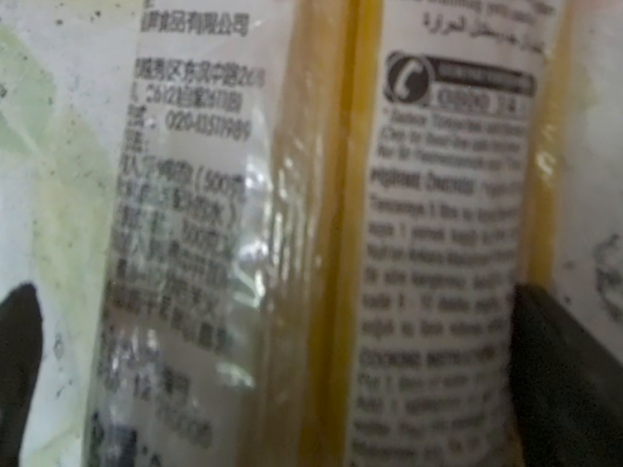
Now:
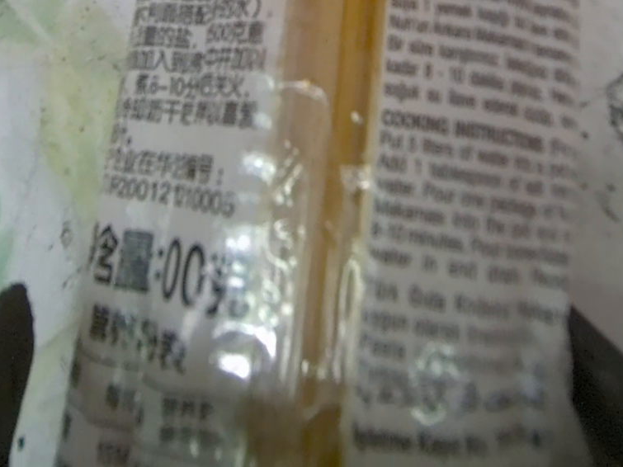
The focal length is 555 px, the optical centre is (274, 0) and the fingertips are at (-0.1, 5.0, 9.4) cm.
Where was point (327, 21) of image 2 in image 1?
[301, 258]
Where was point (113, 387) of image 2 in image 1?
out of view
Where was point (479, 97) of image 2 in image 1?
[447, 323]
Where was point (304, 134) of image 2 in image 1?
[279, 381]
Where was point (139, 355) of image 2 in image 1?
out of view
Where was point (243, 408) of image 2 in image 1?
out of view
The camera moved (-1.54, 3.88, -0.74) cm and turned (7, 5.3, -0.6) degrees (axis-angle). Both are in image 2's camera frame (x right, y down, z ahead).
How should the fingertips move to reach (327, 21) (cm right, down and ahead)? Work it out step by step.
In image 1: (301, 258)
Lens distortion: small
Without the rotation = (301, 258) rotated by (-7, -5.3, 0.6) degrees = (246, 346)
Shift in y = 346 - 21 = 325 px
Pixels from centre = 346 - 0 = 346 px
Depth = (focal length * move down - pixels from centre * move ahead) / shift = (555 * 3.88 - 346 * (-0.74)) / 325 = (2153.4 - (-256.04)) / 325 = 2409.44 / 325 = 7.4 cm
Right of the camera = (x - centre x) * depth / focal length = (327 - 274) * 7.4 / 555 = 0.7 cm
Down from the camera = (y - centre y) * depth / focal length = (21 - 0) * 7.4 / 555 = 0.3 cm
Offset = (right, down, depth) - fingertips = (0.7, 0.3, 7.4) - (-0.1, 5.0, 9.4) = (0.8, -4.7, -2.0) cm
Between the fingers? no
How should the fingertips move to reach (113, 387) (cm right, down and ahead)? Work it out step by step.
In image 1: out of view, so can't triangulate
Depth ~ 7.9 cm
Right of the camera ~ -2.3 cm
Down from the camera ~ 5.1 cm
Offset = (right, down, depth) - fingertips = (-2.3, 5.1, 7.9) - (-0.1, 5.0, 9.4) = (-2.2, 0.1, -1.5) cm
Between the fingers? maybe
